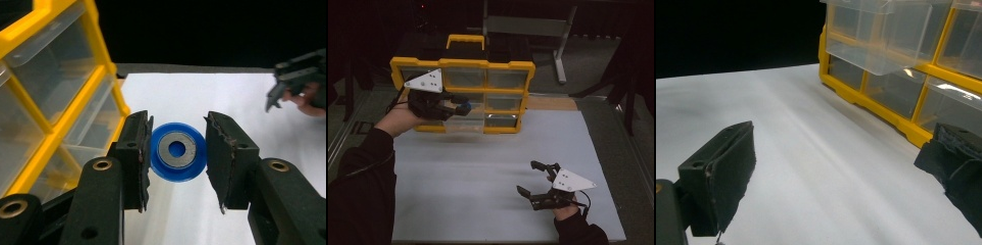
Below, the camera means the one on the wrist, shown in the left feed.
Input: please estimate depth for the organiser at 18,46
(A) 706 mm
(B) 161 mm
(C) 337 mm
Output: B
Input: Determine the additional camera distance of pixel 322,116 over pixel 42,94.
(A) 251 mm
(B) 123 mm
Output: A
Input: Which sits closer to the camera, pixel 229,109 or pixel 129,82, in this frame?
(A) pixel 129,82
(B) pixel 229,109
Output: B
